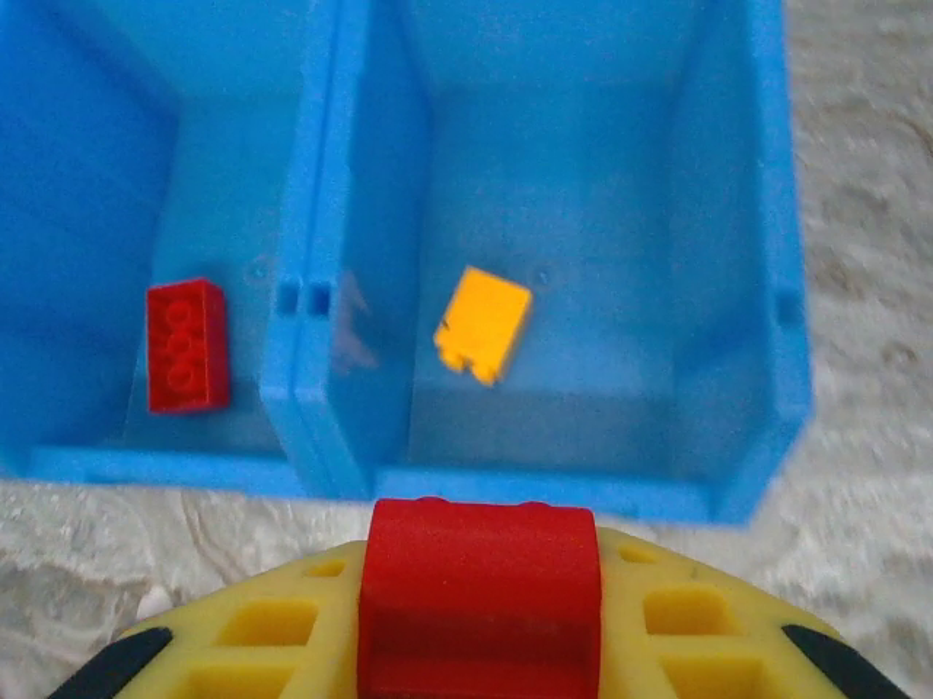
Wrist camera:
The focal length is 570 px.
Which horizontal direction in the image must a gripper holding the orange-yellow brick at (477, 334) go to deliver it to the red lego at (185, 316), right or left? Return JSON.
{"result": "left"}
So that the arms' paths don't cross, which object should the left-hand arm in the image handle, the orange-yellow brick at (477, 334) or the red lego at (185, 316)? Return JSON.
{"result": "the red lego"}
